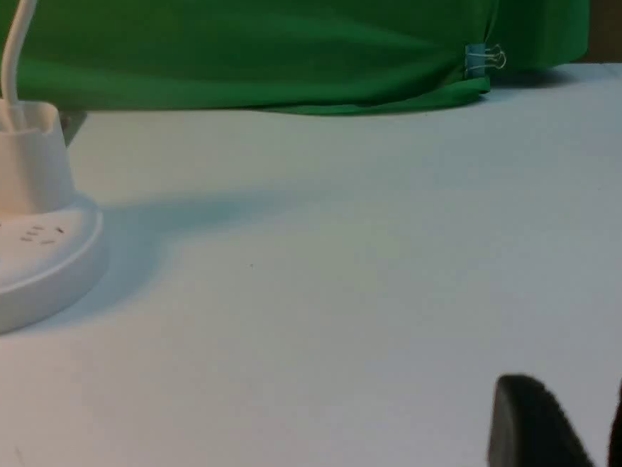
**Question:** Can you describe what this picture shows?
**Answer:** A mostly bare, pale tabletop with a white round-based object on the left, green fabric along the back, and dark gripper tips at the lower right.

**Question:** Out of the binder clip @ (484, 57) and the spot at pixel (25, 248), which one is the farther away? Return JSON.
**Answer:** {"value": "binder clip @ (484, 57)"}

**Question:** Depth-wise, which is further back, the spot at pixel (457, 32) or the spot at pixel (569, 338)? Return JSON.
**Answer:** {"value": "spot at pixel (457, 32)"}

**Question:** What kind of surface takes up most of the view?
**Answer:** A smooth white tabletop

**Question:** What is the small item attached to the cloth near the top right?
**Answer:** It is a binder clip.

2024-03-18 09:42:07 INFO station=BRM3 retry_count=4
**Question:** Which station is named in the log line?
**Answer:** The station named in the log line is BRM3.

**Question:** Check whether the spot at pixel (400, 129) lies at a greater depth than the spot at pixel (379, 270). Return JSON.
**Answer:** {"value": true}

